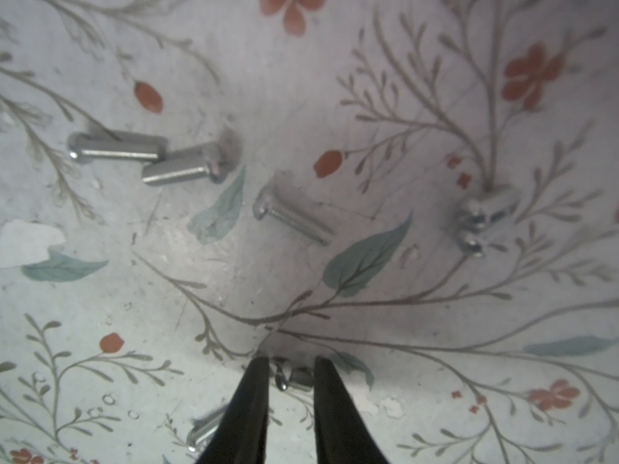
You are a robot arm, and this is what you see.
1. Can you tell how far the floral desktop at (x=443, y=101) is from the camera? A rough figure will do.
Maybe 7 centimeters.
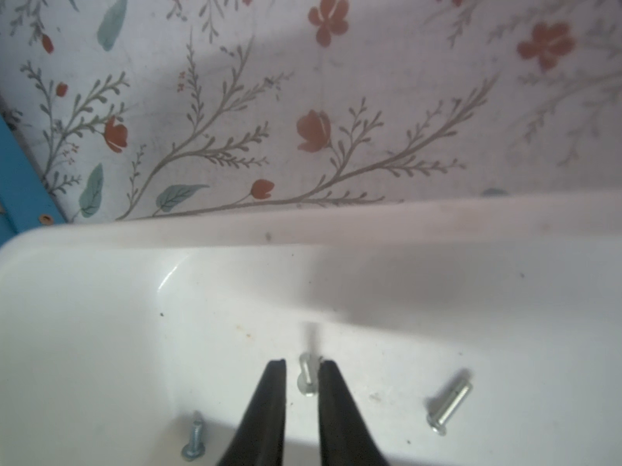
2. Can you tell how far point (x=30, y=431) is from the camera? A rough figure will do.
Maybe 9 centimeters.
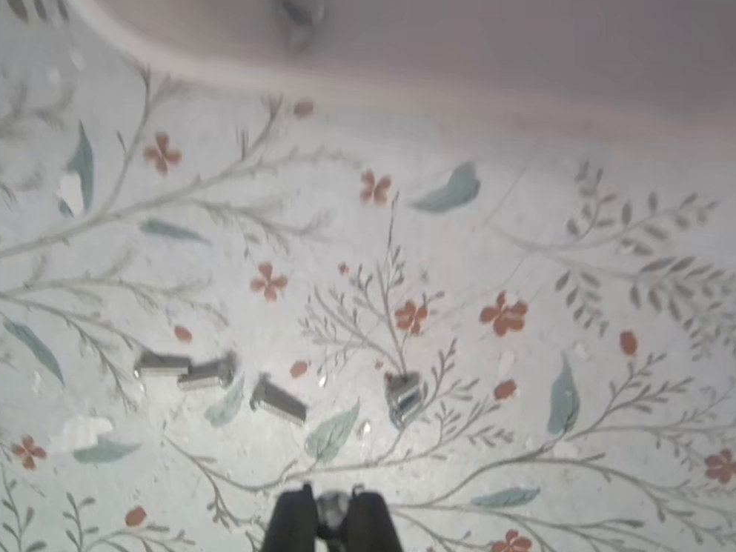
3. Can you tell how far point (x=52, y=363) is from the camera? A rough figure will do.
Maybe 21 centimeters.
